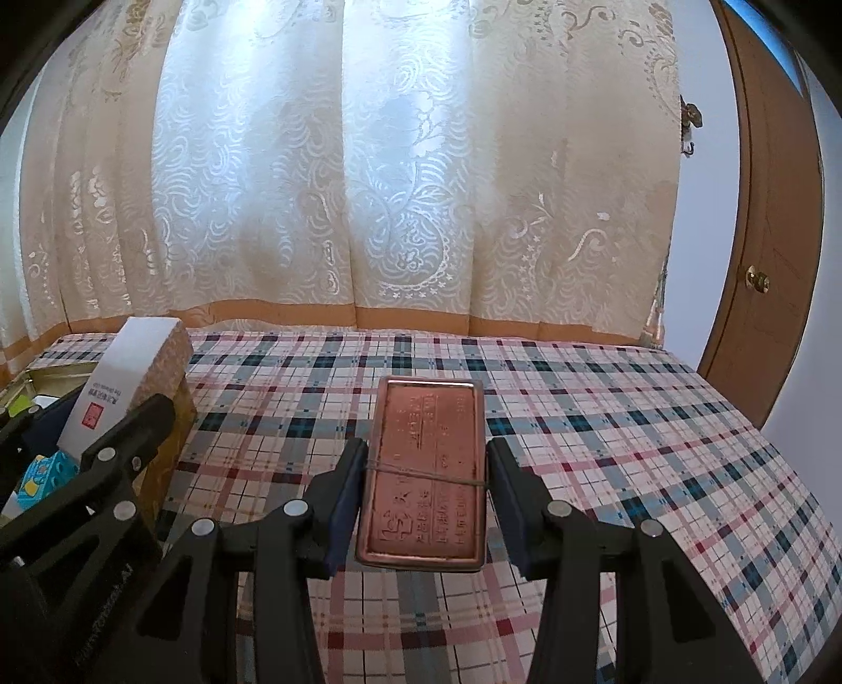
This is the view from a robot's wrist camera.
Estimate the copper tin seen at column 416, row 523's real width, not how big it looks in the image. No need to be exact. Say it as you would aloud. four centimetres
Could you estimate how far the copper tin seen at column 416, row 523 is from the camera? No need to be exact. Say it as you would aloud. nine centimetres
